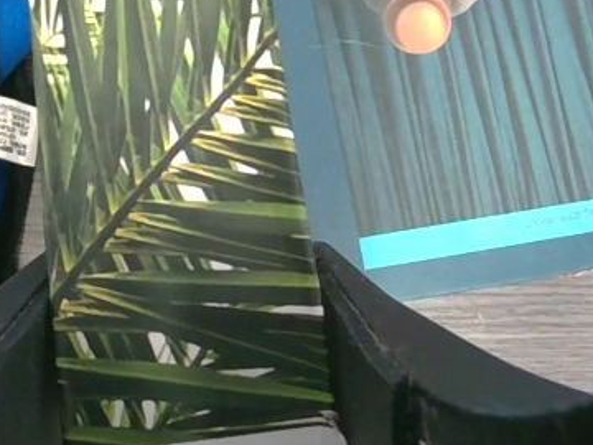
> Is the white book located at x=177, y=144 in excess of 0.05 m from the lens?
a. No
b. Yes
b. Yes
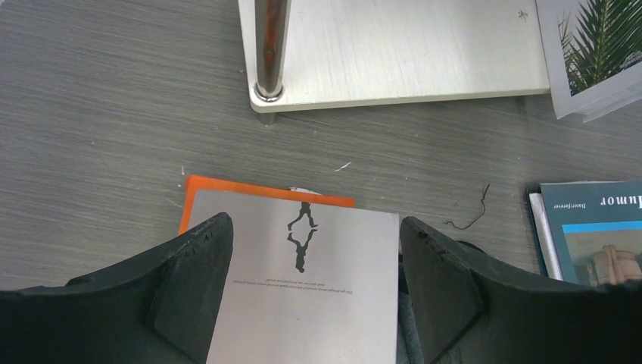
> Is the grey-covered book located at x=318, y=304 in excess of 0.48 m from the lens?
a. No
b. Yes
a. No
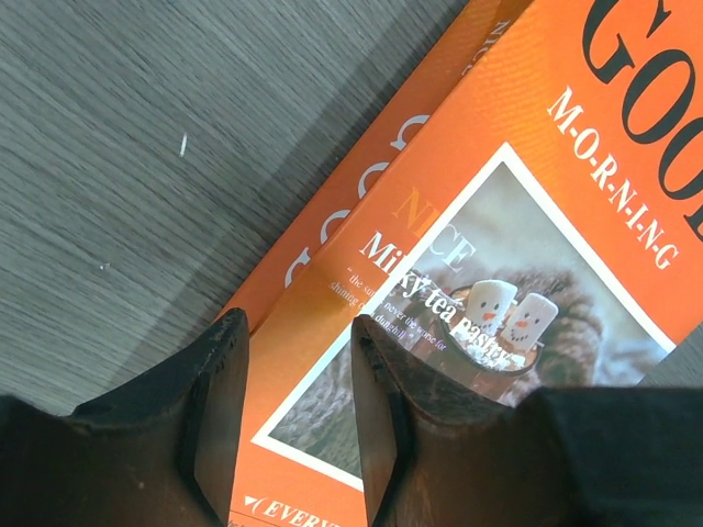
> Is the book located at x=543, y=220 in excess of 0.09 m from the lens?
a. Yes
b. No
a. Yes
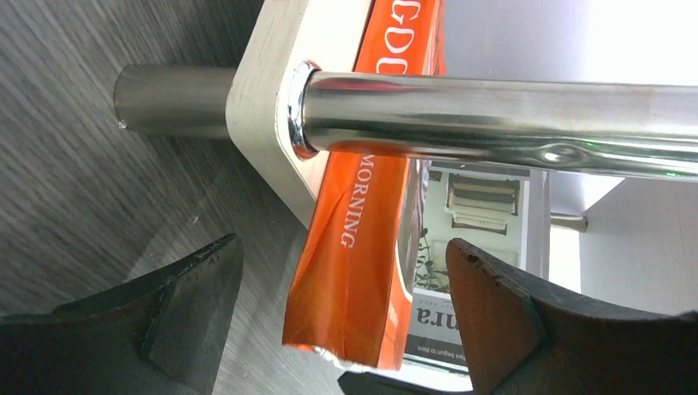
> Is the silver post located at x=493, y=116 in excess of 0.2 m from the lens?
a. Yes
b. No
b. No
